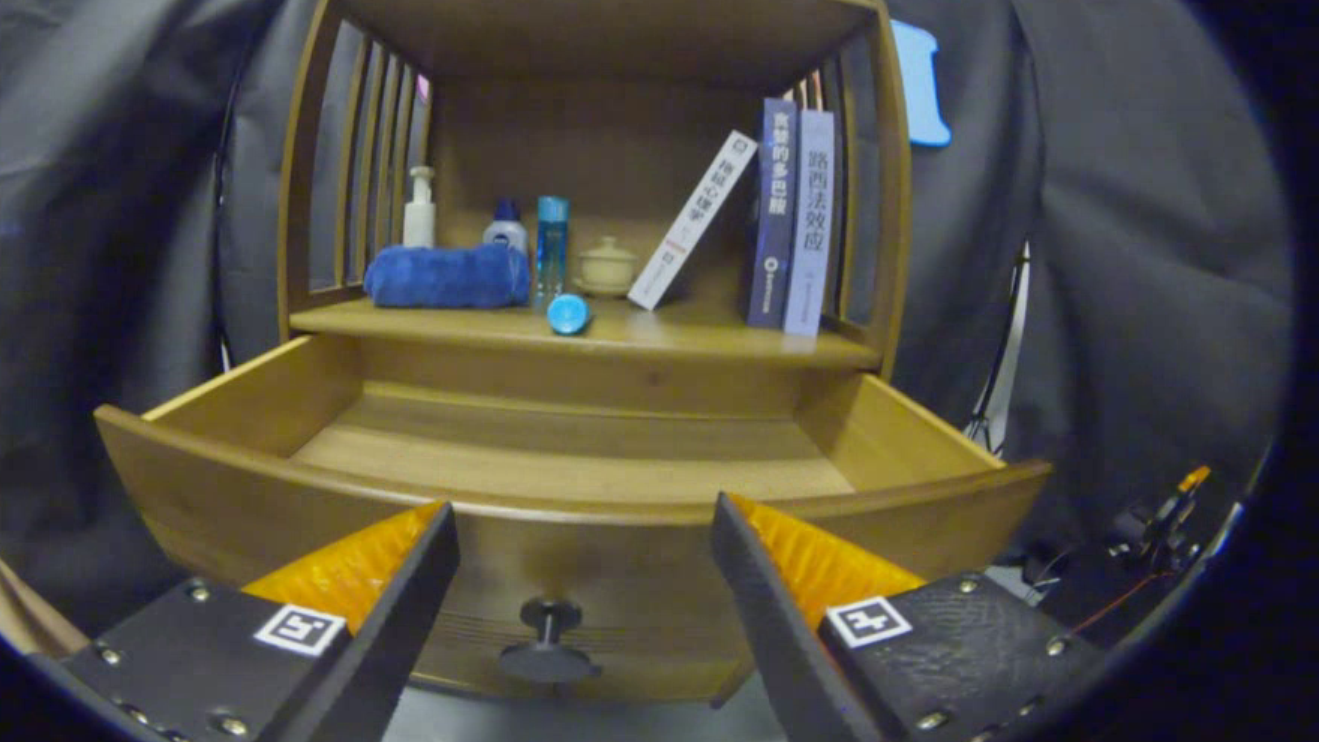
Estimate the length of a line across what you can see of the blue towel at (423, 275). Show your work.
Real size ≈ 16.7 cm
Opposite edges: (364, 275), (529, 275)
Size in the image = 529 - 364 = 165 px
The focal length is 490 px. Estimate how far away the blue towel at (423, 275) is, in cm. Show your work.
Distance from the camera = focal length · real size / size in the image = 490 · 16.7 / 165 = 49.6 cm
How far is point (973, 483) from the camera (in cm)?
16.4
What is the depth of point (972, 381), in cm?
76.5
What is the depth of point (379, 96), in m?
0.491
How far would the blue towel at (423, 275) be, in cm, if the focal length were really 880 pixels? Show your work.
Distance from the camera = focal length · real size / size in the image = 880 · 16.7 / 165 = 89.1 cm
